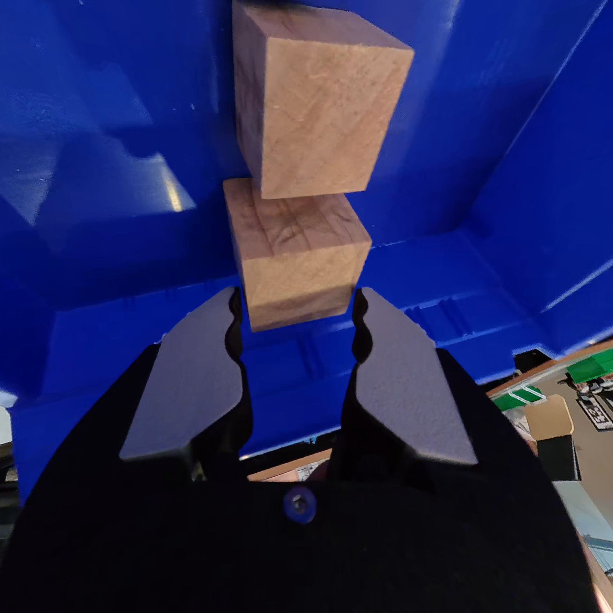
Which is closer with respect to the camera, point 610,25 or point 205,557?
point 205,557

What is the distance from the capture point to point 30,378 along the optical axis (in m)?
0.13

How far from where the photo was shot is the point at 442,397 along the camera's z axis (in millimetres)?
75

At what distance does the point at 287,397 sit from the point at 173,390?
3.09 inches

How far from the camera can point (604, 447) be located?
492.8cm

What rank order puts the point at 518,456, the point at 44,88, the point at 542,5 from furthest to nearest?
the point at 542,5
the point at 44,88
the point at 518,456

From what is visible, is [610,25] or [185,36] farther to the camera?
[610,25]

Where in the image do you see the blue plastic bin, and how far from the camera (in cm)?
[73,159], 10.0 cm

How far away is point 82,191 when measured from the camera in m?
0.11

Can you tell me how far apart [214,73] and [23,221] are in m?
0.10

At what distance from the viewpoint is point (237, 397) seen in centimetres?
7.1

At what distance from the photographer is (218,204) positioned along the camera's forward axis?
0.13 m

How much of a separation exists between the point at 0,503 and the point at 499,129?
281.1 centimetres

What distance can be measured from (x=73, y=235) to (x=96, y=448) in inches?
4.22

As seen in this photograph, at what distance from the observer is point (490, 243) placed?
186 millimetres

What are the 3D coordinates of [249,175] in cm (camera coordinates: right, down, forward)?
(-2.6, -5.9, 12.7)

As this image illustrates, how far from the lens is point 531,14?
0.363 feet

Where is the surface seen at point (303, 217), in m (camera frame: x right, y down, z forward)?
(-0.002, -0.035, 0.111)
